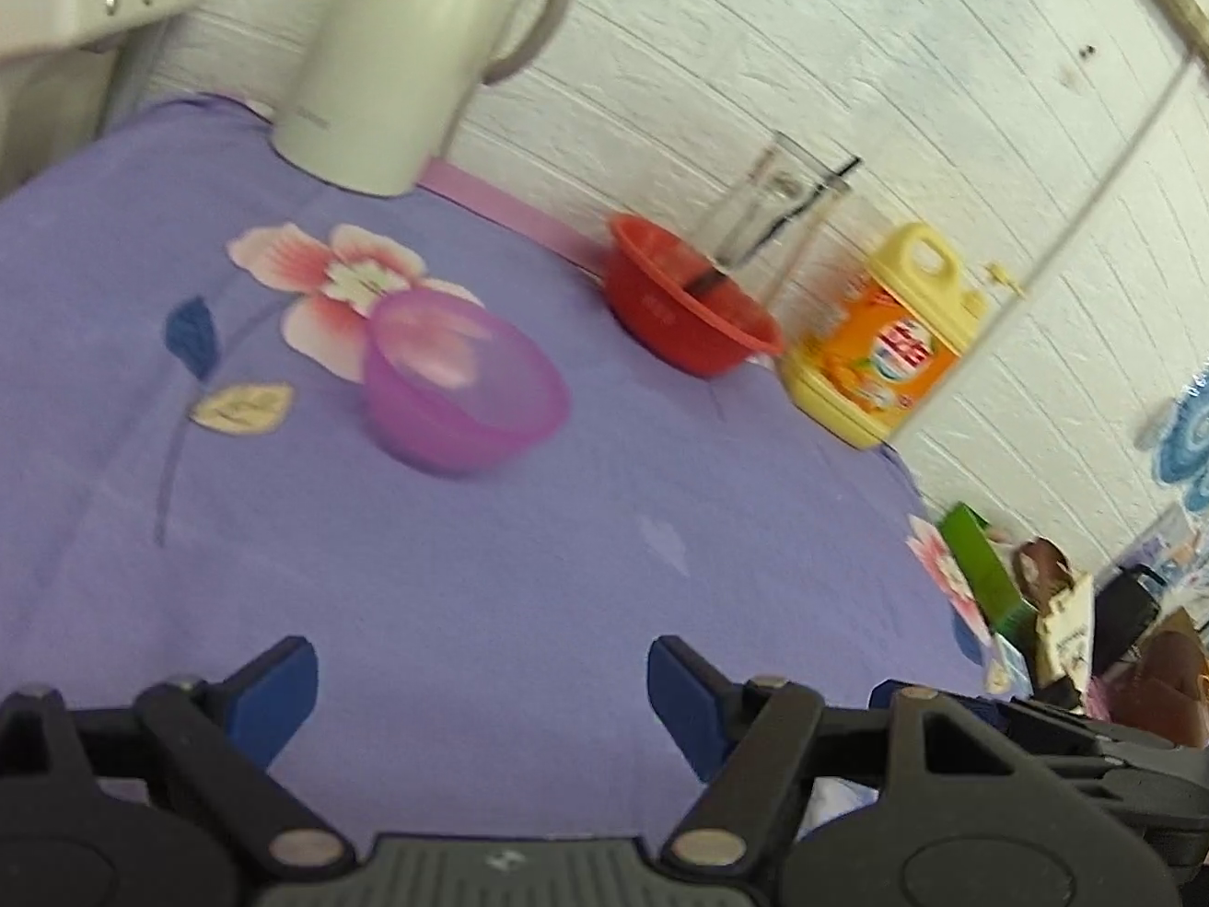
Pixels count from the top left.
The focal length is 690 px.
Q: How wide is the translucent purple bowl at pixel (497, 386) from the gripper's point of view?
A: About 9.3 cm.
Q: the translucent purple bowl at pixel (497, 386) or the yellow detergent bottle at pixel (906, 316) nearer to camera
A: It's the translucent purple bowl.
